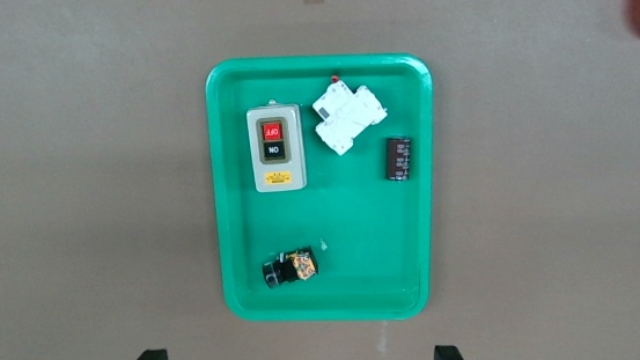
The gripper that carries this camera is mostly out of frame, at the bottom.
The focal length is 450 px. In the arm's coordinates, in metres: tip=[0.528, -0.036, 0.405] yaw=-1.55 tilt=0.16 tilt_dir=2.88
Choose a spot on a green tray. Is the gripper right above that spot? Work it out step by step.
Green tray: at (370, 219)
Going straight down, the gripper lands at: (338, 156)
Offset right in the image ≈ 0.040 m
Offset up in the image ≈ -0.084 m
Image right, in the arm's axes = (cos(yaw), sin(yaw)) = (cos(-1.55), sin(-1.55)) = (0.021, -1.000)
Image up, in the arm's axes = (-sin(yaw), cos(yaw)) = (1.000, 0.021)
Move = offset right × image right + offset up × image up = 0.040 × (0.021, -1.000) + (-0.084) × (1.000, 0.021) = (-0.083, -0.042) m
New position = tip + move = (0.528, -0.036) + (-0.083, -0.042) = (0.445, -0.078) m
Length of the move = √((-0.083)² + (-0.042)²) = 0.093 m
Lined up (within 0.02 m)? 0.093 ≥ 0.02, so no
